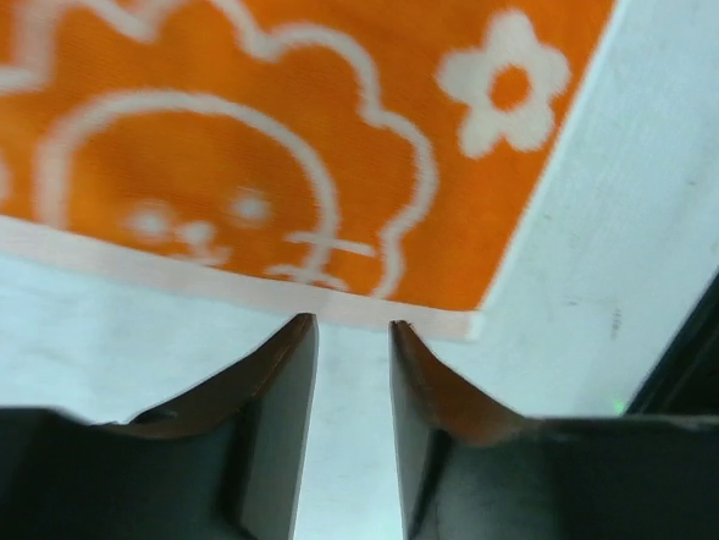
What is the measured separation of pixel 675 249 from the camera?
0.22 m

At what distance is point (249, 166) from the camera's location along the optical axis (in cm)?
17.6

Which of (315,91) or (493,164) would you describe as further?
(493,164)

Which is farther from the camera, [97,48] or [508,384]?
[508,384]

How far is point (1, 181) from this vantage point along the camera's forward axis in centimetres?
16.8

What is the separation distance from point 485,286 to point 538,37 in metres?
0.10

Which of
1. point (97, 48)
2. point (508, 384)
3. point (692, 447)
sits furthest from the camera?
point (508, 384)

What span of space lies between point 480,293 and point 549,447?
0.619ft

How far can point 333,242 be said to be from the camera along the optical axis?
195mm

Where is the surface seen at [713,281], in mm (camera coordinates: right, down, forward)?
(175, 6, 231)

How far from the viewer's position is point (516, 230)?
204mm

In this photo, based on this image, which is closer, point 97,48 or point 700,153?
point 97,48

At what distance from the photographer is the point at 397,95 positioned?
0.17m

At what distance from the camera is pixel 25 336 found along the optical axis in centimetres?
19.4

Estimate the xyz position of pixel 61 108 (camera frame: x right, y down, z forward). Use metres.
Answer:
(-0.099, -0.054, 0.160)

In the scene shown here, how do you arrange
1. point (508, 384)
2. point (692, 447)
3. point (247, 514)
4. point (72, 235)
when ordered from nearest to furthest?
point (692, 447)
point (247, 514)
point (72, 235)
point (508, 384)

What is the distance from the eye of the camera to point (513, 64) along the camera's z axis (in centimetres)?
17.5

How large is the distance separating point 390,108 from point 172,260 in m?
0.10

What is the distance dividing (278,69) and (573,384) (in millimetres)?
206

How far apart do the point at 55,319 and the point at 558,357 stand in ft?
0.75

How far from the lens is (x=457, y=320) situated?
8.65 inches

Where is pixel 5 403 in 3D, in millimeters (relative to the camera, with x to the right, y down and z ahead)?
(-152, 57, 205)

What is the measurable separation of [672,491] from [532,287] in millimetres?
198
